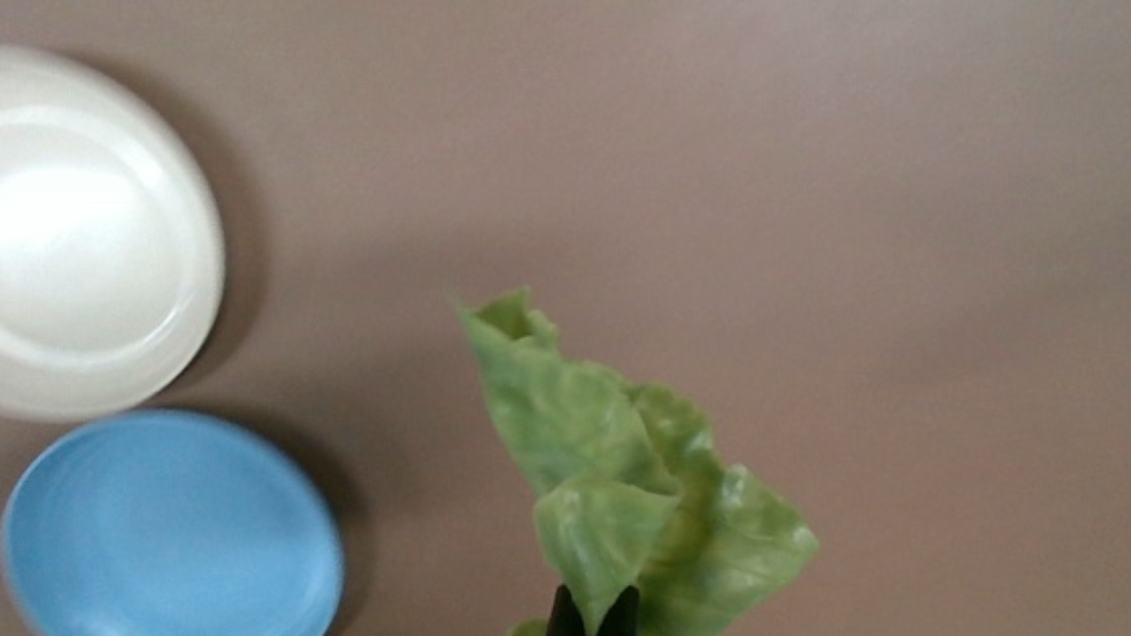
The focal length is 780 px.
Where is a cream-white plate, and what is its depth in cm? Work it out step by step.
Location: (108, 215)
Opposite edges: (111, 81), (111, 412)
Apparent size = 412 - 81 = 331 px
Actual size ≈ 19.0 cm
Distance = focal length * actual size / apparent size = 780 * 19.0 / 331 = 44.8 cm
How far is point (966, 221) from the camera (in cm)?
47.6
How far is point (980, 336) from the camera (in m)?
0.50
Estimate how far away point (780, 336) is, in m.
0.49
